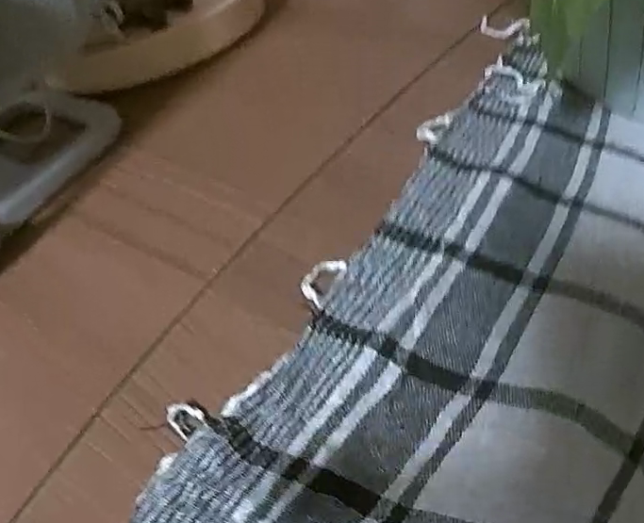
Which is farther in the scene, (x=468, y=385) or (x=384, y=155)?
(x=384, y=155)

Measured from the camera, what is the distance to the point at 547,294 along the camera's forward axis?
210mm

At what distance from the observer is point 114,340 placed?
0.737 ft

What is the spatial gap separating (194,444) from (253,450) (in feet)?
0.068

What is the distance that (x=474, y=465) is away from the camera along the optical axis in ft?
0.557

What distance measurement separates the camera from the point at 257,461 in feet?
0.587

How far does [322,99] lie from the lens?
0.318m

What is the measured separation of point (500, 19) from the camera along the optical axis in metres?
0.375

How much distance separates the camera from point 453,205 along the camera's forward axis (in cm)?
24.5

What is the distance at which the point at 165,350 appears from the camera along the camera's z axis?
21.8 cm

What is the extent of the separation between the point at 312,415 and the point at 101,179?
18.7 cm

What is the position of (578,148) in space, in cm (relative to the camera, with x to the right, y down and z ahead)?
(12.6, -6.3, 26.8)

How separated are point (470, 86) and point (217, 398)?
22.5 cm

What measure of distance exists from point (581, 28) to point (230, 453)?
19.8 centimetres

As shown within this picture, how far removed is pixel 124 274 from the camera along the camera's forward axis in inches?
9.74

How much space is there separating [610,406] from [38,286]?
0.810 ft

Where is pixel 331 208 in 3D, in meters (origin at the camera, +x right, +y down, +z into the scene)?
(0.004, -0.024, 0.258)

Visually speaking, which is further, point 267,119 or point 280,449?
point 267,119

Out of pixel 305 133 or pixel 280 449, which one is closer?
pixel 280 449

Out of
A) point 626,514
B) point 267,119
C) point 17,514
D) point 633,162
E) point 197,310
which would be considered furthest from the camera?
point 267,119

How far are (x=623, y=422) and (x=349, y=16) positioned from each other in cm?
32.5

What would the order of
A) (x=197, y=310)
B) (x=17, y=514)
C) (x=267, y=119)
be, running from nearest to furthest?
1. (x=17, y=514)
2. (x=197, y=310)
3. (x=267, y=119)

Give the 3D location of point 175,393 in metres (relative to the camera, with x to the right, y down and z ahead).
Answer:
(-0.054, 0.047, 0.205)
